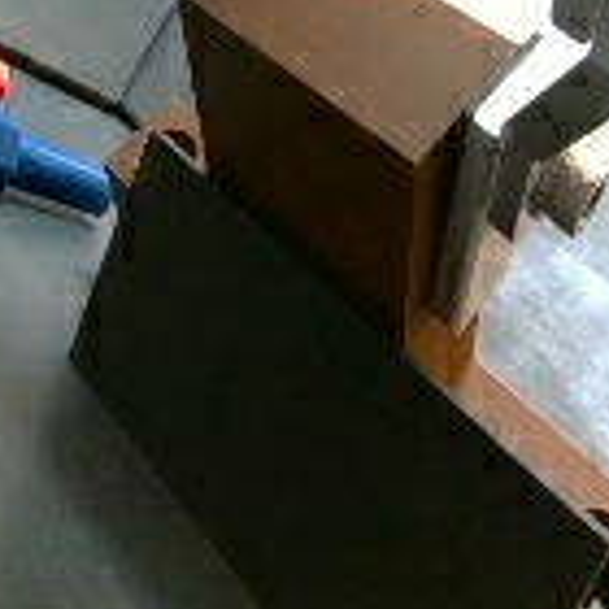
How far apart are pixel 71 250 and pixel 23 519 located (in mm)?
129

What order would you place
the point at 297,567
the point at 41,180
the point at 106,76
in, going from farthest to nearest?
the point at 106,76
the point at 41,180
the point at 297,567

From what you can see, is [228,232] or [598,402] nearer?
[228,232]

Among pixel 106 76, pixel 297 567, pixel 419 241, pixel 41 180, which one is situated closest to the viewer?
pixel 419 241

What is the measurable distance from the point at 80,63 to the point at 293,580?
1.326 ft

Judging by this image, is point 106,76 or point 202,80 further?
point 106,76

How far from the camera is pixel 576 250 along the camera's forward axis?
412mm

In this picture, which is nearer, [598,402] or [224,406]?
[224,406]

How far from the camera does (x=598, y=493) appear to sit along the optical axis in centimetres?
15.4

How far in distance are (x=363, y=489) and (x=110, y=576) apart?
47 mm

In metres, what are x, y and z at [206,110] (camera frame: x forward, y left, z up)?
(0.140, 0.020, 0.030)

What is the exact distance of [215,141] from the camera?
0.14 metres

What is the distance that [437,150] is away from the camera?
106 mm

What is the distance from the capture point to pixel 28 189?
0.24 meters

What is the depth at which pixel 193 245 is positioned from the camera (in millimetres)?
154

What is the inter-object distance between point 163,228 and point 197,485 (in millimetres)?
45

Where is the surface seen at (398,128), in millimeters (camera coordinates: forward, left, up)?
(107, -15, 21)

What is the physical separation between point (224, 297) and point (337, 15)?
2.05 inches

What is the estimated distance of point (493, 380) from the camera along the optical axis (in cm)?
16.8

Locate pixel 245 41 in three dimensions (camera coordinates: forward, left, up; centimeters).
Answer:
(12.0, 1.0, 3.5)

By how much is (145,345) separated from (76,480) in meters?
0.03

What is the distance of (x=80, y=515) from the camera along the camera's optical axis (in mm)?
127

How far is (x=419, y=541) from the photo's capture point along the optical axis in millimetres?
123
